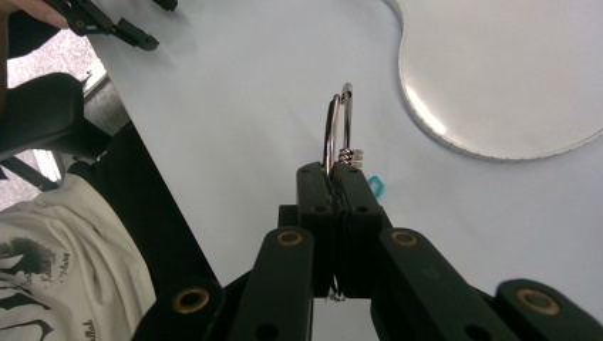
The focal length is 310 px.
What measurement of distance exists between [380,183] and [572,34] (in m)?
0.18

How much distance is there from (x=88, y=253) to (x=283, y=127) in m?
0.32

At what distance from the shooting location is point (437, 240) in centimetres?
25.2

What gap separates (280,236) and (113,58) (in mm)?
418

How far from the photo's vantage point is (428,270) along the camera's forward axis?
6.2cm

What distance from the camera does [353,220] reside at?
0.08 m

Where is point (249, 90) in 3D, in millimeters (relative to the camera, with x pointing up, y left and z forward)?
(83, 53, 322)

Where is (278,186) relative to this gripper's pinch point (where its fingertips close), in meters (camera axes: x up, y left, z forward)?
(-0.010, 0.031, 0.188)

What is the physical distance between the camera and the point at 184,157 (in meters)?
0.34

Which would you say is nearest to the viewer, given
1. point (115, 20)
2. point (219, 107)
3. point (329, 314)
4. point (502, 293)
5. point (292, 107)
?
point (502, 293)

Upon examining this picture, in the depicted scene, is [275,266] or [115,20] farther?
[115,20]

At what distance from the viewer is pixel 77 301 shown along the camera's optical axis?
37.5 centimetres

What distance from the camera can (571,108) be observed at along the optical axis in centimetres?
22.7

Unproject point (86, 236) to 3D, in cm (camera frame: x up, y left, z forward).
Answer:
(-9.1, 29.5, 42.1)

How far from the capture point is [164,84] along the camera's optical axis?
14.06 inches

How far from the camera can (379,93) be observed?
0.28 meters

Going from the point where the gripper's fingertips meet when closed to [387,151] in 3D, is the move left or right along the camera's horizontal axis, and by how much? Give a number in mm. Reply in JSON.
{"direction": "right", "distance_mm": 68}

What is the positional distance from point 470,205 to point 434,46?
5.33 inches

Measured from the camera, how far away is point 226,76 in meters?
0.33

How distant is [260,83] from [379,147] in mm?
137

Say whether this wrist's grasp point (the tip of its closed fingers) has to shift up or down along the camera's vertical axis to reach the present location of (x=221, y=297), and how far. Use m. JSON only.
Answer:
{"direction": "down", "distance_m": 0.017}

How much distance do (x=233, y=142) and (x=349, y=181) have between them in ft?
0.78

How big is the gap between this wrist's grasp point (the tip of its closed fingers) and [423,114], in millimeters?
179

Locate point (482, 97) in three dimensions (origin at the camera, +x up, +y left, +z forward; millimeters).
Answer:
(58, -144, 244)

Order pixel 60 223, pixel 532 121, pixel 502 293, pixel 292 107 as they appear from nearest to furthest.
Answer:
pixel 502 293 → pixel 532 121 → pixel 292 107 → pixel 60 223

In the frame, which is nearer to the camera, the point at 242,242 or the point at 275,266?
the point at 275,266

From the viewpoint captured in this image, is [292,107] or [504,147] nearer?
[504,147]
